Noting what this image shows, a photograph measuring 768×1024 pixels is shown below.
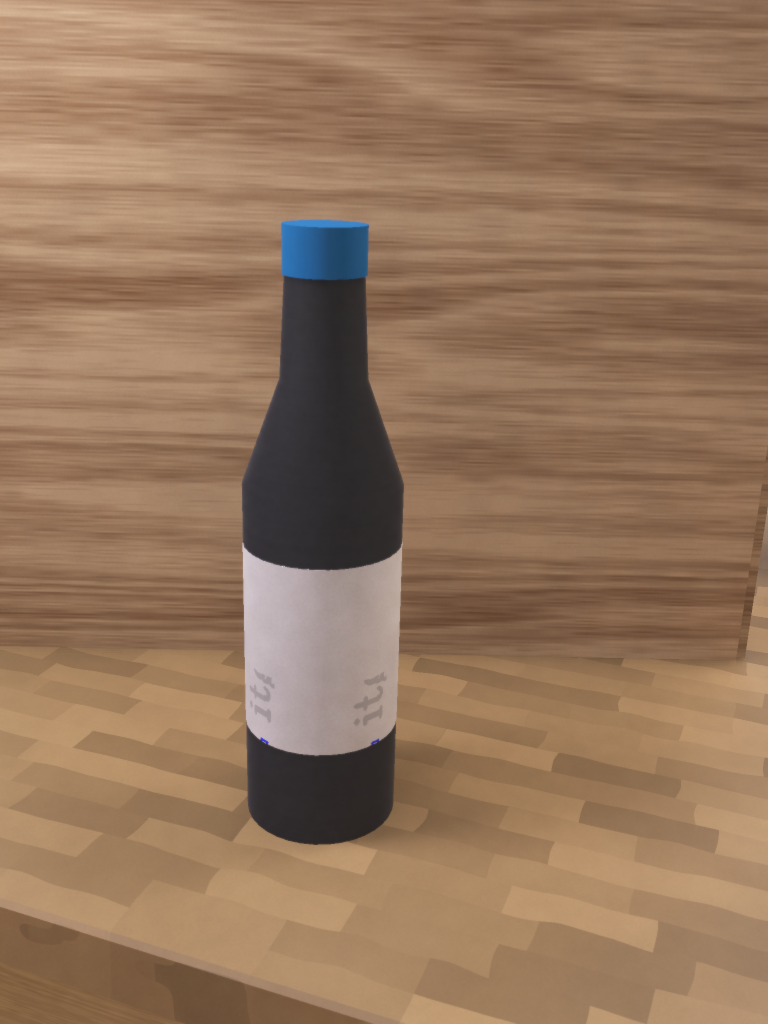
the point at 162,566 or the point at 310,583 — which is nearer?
the point at 310,583

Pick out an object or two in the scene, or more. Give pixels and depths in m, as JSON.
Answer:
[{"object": "bottle", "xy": [322, 560], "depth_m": 0.382}]

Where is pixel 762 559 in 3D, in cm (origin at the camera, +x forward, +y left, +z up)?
(71.9, -25.0, -3.1)

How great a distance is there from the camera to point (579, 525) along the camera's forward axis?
552 mm

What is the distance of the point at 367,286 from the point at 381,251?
1.7cm

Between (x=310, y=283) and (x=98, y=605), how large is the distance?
265mm

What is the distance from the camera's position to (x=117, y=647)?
0.573 meters

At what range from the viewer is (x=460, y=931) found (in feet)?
1.241

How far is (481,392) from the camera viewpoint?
529mm

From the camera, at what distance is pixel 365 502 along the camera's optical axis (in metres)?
0.380

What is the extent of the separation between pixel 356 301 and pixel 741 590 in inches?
11.64

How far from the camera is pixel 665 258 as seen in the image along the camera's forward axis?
508 millimetres

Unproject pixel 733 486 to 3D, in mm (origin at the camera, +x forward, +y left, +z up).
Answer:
(546, -175, 13)

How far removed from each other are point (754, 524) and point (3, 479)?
37.8 cm

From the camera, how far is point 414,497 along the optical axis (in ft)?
1.792

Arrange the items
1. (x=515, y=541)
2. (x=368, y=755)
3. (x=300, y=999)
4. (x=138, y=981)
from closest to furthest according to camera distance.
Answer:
1. (x=300, y=999)
2. (x=138, y=981)
3. (x=368, y=755)
4. (x=515, y=541)

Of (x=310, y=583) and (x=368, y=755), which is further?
(x=368, y=755)

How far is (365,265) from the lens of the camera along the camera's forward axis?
37.3 cm
